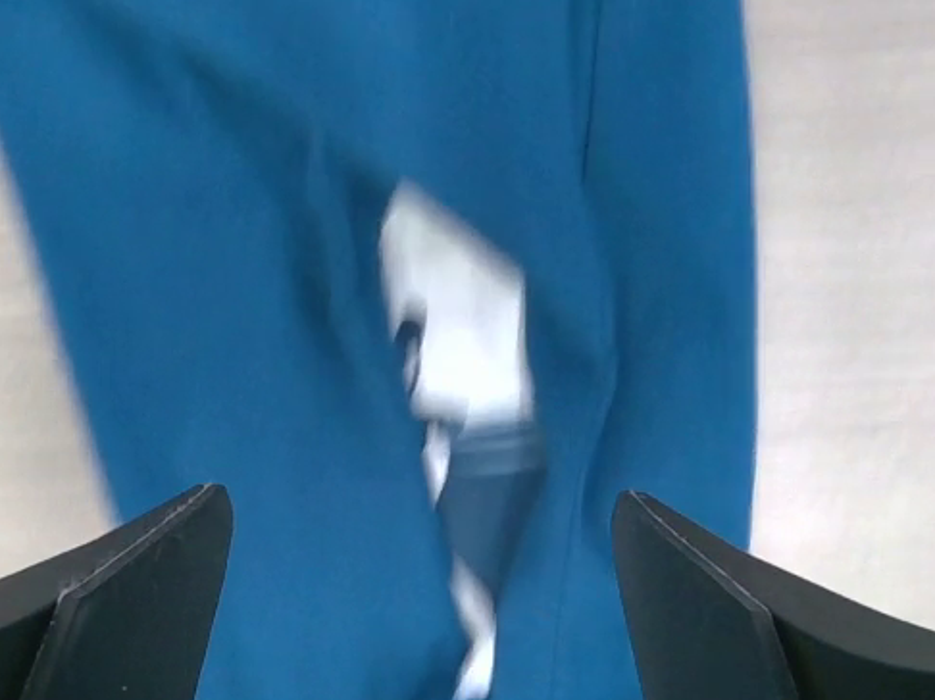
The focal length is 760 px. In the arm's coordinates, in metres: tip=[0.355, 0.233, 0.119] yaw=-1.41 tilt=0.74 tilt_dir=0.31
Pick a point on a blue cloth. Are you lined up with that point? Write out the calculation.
Blue cloth: at (210, 122)
Where the gripper would land if lowered vertically: (463, 431)
Gap right in the picture: about -0.079 m
Gap up in the picture: about 0.098 m
Picture right, in the arm's axes = (cos(yaw), sin(yaw)) = (cos(-1.41), sin(-1.41)) = (0.160, -0.987)
Picture up, in the arm's axes = (-sin(yaw), cos(yaw)) = (0.987, 0.160)
Move = gap right * picture right + gap up * picture up = -0.079 * (0.160, -0.987) + 0.098 * (0.987, 0.160) = (0.084, 0.094) m
New position = tip + move = (0.355, 0.233) + (0.084, 0.094) = (0.439, 0.327) m
Distance to move = sqrt(0.084^2 + 0.094^2) = 0.126 m
Lined up (within 0.02 m)? 0.126 >= 0.02, so no
